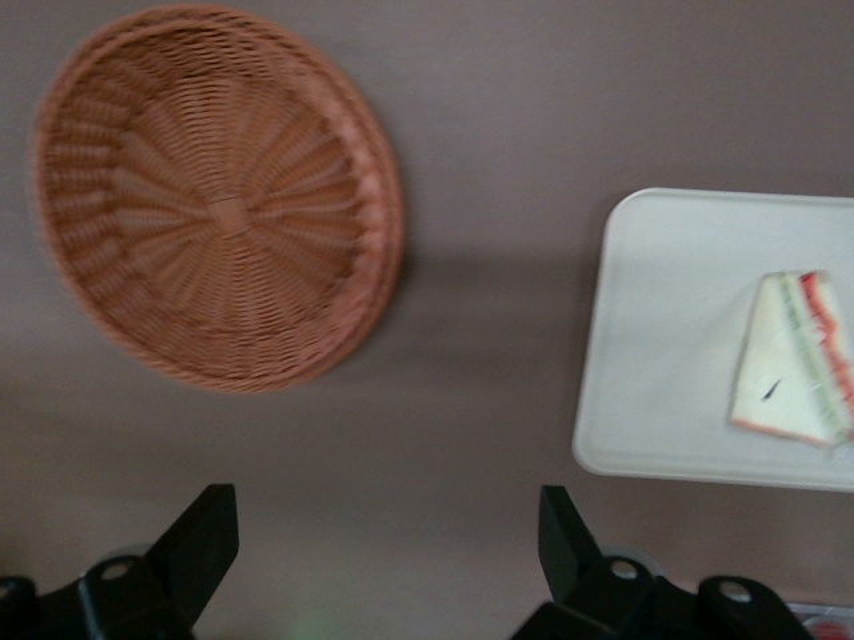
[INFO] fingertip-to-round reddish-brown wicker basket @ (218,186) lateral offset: 16.4 cm to the left.
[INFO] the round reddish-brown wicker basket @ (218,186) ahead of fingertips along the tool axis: 29.3 cm.
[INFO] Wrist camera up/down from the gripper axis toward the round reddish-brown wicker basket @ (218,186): Up.
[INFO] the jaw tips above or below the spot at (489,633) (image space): Above.
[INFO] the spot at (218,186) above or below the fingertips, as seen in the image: Above.
